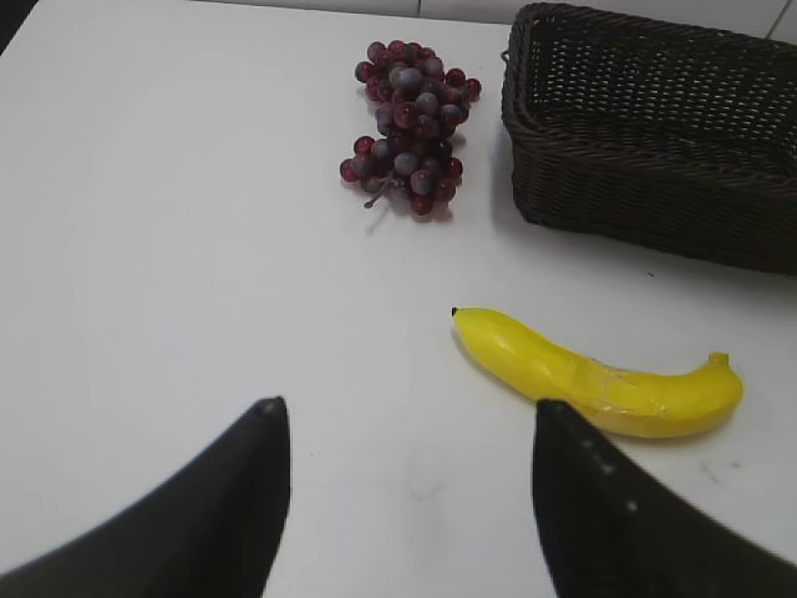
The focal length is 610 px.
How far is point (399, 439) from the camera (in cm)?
35.0
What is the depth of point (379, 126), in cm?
48.3
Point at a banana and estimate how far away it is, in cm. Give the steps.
Pixel: (598, 380)
Endpoints: (466, 355), (736, 406)
Apparent span = √((736 − 466)² + (406 − 355)²) = 275 px
True span ≈ 15.8 cm
Distance from the camera = focal length × true span ÷ apparent span = 610 × 15.8 ÷ 275 = 35.0 cm
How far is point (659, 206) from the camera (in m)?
0.425
